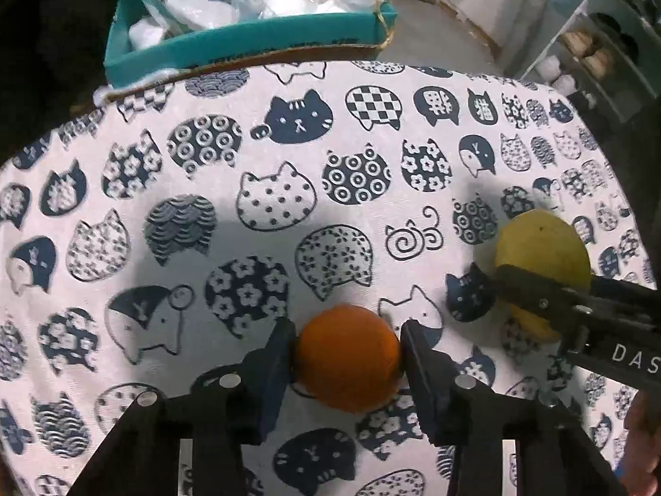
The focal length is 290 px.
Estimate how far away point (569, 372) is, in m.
0.159
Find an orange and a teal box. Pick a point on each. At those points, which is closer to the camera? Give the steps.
Orange: pixel (346, 351), depth ~ 9.9 cm
Teal box: pixel (233, 42), depth ~ 22.2 cm
Comparison: 9.9 < 22.2
Closer to the camera: orange
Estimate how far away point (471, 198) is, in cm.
18.4
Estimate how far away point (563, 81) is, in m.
0.641
